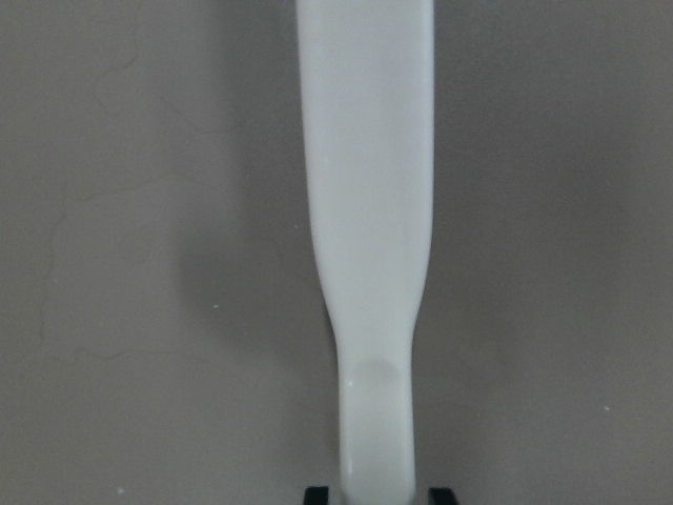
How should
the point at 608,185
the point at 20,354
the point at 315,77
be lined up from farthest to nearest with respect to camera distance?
the point at 20,354, the point at 608,185, the point at 315,77

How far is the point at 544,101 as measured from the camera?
19.5 centimetres

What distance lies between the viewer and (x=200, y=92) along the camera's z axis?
0.201 meters

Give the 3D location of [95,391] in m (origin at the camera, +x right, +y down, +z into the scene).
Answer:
(-0.109, 0.064, 0.219)

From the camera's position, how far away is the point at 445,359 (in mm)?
210

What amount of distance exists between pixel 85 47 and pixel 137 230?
7.8 centimetres

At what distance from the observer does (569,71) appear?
193 mm

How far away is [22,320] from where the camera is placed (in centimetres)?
21.7

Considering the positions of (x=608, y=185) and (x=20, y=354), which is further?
(x=20, y=354)

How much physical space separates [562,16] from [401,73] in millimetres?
101

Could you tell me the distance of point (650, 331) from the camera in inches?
8.05

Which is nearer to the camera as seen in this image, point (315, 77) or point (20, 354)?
point (315, 77)

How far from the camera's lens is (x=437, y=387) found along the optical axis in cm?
21.1

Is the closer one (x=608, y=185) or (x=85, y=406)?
(x=608, y=185)

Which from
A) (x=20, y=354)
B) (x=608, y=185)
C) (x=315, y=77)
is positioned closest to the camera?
(x=315, y=77)

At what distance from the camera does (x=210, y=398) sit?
0.217 m

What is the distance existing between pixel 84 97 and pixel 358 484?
0.608 feet

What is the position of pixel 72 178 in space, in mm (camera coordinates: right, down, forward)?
(-114, -31, 208)

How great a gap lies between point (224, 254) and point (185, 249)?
0.056ft

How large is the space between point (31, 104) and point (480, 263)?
20.1 centimetres

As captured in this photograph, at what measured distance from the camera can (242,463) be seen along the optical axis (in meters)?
0.220

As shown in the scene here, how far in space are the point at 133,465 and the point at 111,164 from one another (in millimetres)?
136

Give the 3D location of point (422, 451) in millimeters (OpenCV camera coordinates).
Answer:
(37, 89, 215)
